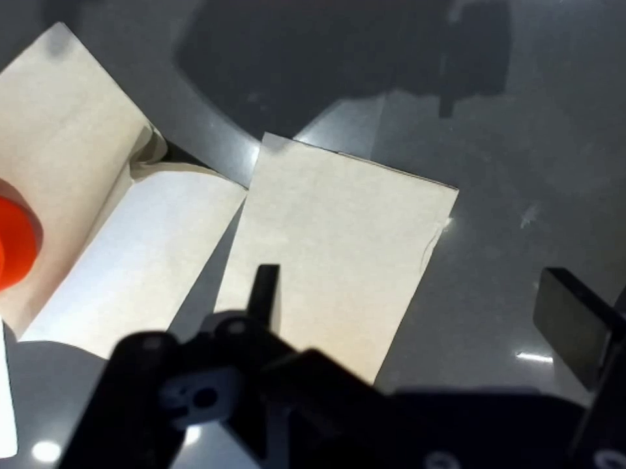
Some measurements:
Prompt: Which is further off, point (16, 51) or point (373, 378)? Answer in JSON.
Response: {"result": "point (373, 378)"}

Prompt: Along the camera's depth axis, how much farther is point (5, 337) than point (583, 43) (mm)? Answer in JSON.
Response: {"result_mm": 59}

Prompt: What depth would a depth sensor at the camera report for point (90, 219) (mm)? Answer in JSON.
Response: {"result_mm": 309}

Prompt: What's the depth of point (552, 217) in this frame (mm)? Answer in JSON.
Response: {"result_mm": 321}

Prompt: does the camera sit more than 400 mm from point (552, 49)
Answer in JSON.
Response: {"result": false}

